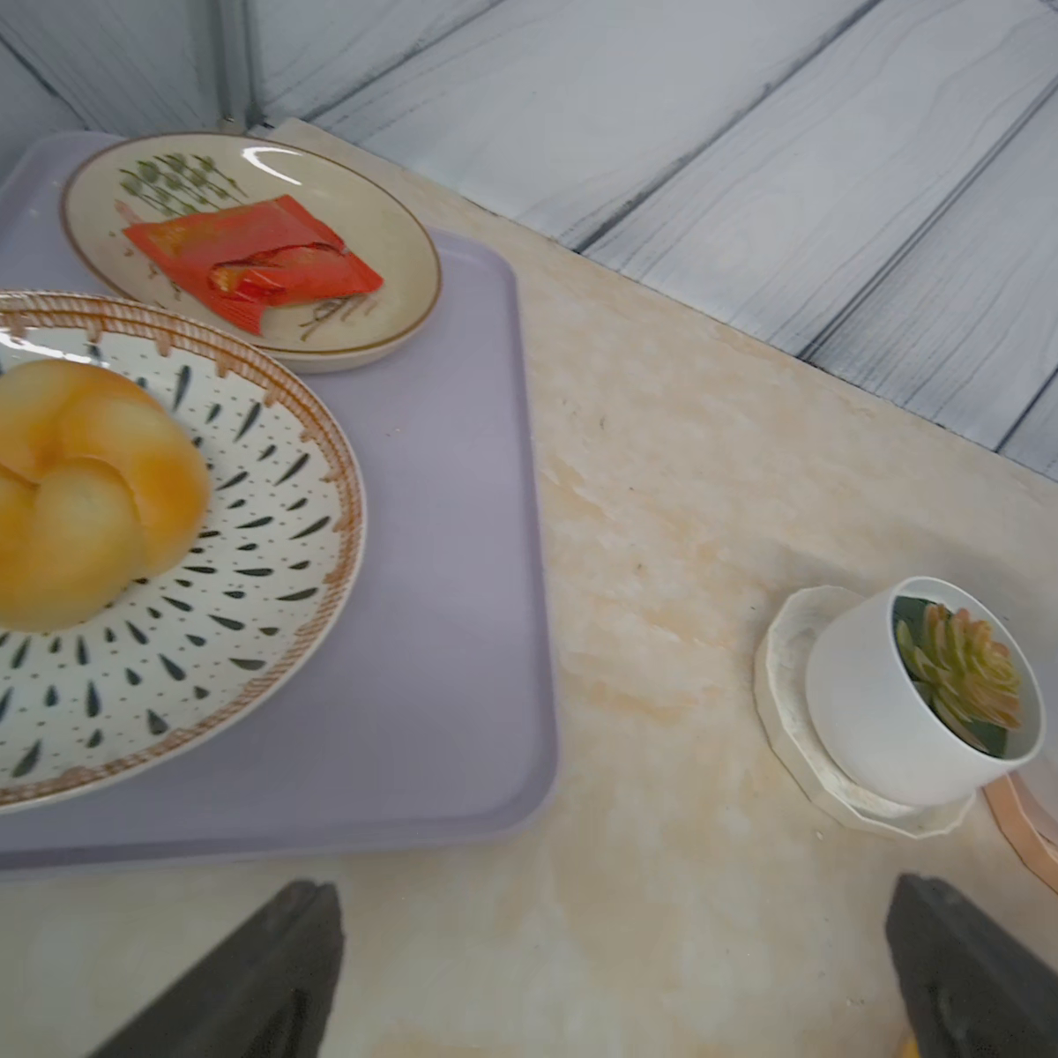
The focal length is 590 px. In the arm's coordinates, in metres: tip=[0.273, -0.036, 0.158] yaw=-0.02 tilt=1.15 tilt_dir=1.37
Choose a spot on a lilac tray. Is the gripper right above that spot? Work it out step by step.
Lilac tray: pixel (447, 639)
Where the gripper would land: (442, 973)
Offset right in the image ≈ -0.016 m
Offset up in the image ≈ 0.117 m
Image right, in the arm's axes = (cos(yaw), sin(yaw)) = (cos(-0.02), sin(-0.02)) = (1.000, -0.020)
Image up, in the arm's axes = (-sin(yaw), cos(yaw)) = (0.020, 1.000)
Move = offset right × image right + offset up × image up = -0.016 × (1.000, -0.020) + 0.117 × (0.020, 1.000) = (-0.014, 0.117) m
Target = tip + move = (0.273, -0.036) + (-0.014, 0.117) = (0.259, 0.081) m
Distance to move = √((-0.014)² + 0.117²) = 0.118 m
Lined up (within 0.02 m)? 0.118 ≥ 0.02, so no
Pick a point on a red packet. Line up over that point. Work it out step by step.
Red packet: pixel (252, 256)
Where the gripper would land: (442, 973)
Offset right in the image ≈ -0.154 m
Offset up in the image ≈ 0.303 m
Image right, in the arm's axes = (cos(yaw), sin(yaw)) = (cos(-0.02), sin(-0.02)) = (1.000, -0.020)
Image up, in the arm's axes = (-sin(yaw), cos(yaw)) = (0.020, 1.000)
Move = offset right × image right + offset up × image up = -0.154 × (1.000, -0.020) + 0.303 × (0.020, 1.000) = (-0.148, 0.306) m
Target = tip + move = (0.273, -0.036) + (-0.148, 0.306) = (0.125, 0.270) m
Distance to move = √((-0.148)² + 0.306²) = 0.340 m
Already lined up (within 0.02 m)? 0.340 ≥ 0.02, so no
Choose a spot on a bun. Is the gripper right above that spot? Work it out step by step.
Bun: pixel (35, 496)
Where the gripper would land: (442, 973)
Offset right in the image ≈ -0.166 m
Offset up in the image ≈ 0.125 m
Image right, in the arm's axes = (cos(yaw), sin(yaw)) = (cos(-0.02), sin(-0.02)) = (1.000, -0.020)
Image up, in the arm's axes = (-sin(yaw), cos(yaw)) = (0.020, 1.000)
Move = offset right × image right + offset up × image up = -0.166 × (1.000, -0.020) + 0.125 × (0.020, 1.000) = (-0.164, 0.128) m
Target = tip + move = (0.273, -0.036) + (-0.164, 0.128) = (0.109, 0.092) m
Distance to move = √((-0.164)² + 0.128²) = 0.208 m
Lined up (within 0.02 m)? 0.208 ≥ 0.02, so no
